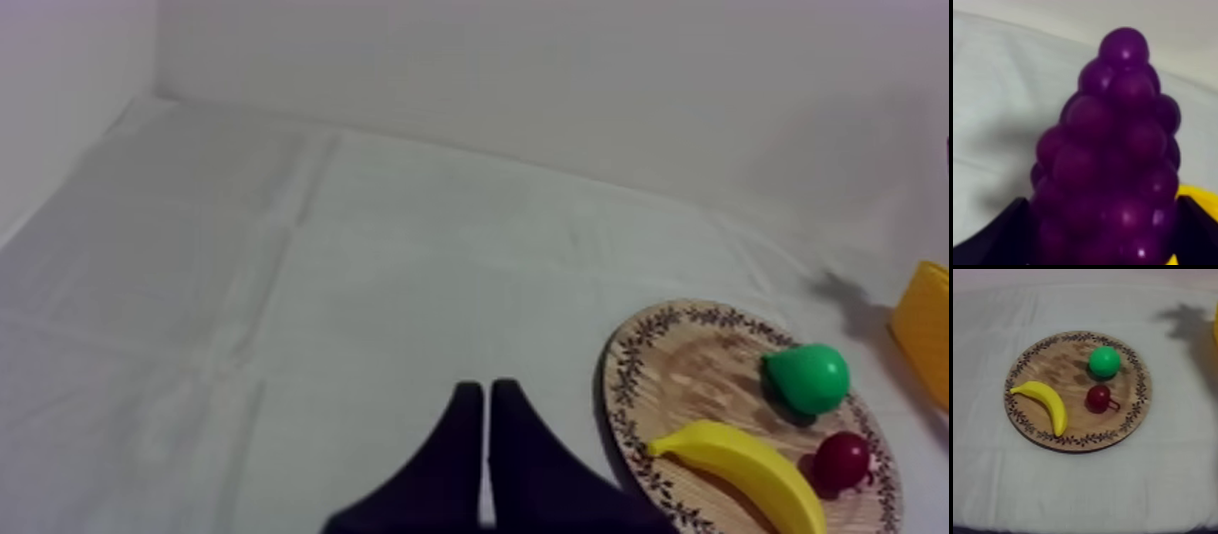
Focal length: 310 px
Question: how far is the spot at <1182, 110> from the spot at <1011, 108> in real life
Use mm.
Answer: 225mm

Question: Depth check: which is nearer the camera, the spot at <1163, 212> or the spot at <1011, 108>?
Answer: the spot at <1163, 212>

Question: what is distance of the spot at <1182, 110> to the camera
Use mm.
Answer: 403mm

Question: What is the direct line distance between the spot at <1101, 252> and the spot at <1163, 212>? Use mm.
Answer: 26mm

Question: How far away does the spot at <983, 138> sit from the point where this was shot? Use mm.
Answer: 354mm

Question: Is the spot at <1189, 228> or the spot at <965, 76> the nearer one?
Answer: the spot at <1189, 228>

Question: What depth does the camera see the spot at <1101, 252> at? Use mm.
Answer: 97mm

